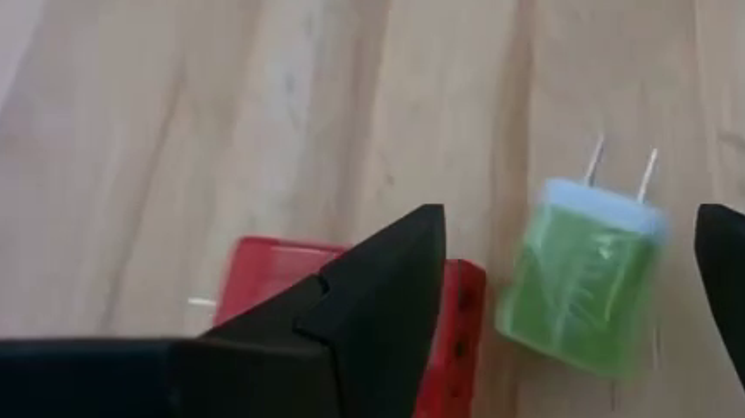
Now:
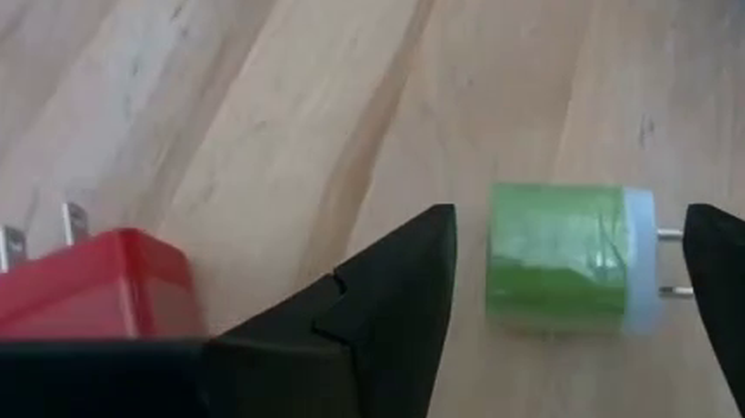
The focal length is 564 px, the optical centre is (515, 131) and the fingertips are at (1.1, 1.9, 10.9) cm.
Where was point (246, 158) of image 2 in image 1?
[412, 138]
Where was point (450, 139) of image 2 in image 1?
[592, 79]
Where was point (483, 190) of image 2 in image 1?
[638, 118]
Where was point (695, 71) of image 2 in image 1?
out of view
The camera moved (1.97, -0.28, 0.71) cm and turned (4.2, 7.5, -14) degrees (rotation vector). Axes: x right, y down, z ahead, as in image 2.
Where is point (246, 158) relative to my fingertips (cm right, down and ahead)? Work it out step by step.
Match in image 1: (412, 138)
Lens distortion: small
With the camera's turn undone = (412, 138) rotated by (-4.2, -7.5, 14) degrees = (330, 145)
Parallax in x = 330 - 246 = 84 px
Pixels from centre = 330 - 515 = -185 px
Depth = (focal length · move right - pixels from centre · move ahead) / parallax = (564 · 1.97 - (-185) · 0.71) / 84 = (1111.08 - (-131.35)) / 84 = 1242.43 / 84 = 14.8 cm
Right of the camera = (x - centre x) · depth / focal length = (246 - 515) · 14.8 / 564 = -7.1 cm
Down from the camera = (y - centre y) · depth / focal length = (158 - 131) · 14.8 / 564 = 0.7 cm
Offset = (right, down, depth) - fingertips = (-7.1, 0.7, 14.8) - (1.1, 1.9, 10.9) = (-8.2, -1.2, 3.9) cm
If I closed now, would that point be between the fingertips? no
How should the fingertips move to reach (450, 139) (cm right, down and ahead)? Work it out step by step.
Match in image 1: (592, 79)
Lens distortion: small
With the camera's turn undone = (592, 79) rotated by (-4.2, -7.5, 14) degrees = (523, 131)
Parallax in x = 523 - 450 = 73 px
Pixels from centre = 523 - 515 = 8 px
Depth = (focal length · move right - pixels from centre · move ahead) / parallax = (564 · 1.97 - 8 · 0.71) / 73 = (1111.08 - 5.68) / 73 = 1105.4 / 73 = 15.1 cm
Right of the camera = (x - centre x) · depth / focal length = (450 - 515) · 15.1 / 564 = -1.7 cm
Down from the camera = (y - centre y) · depth / focal length = (139 - 131) · 15.1 / 564 = 0.2 cm
Offset = (right, down, depth) - fingertips = (-1.7, 0.2, 15.1) - (1.1, 1.9, 10.9) = (-2.8, -1.7, 4.2) cm
If I closed now, would that point be between the fingertips? no
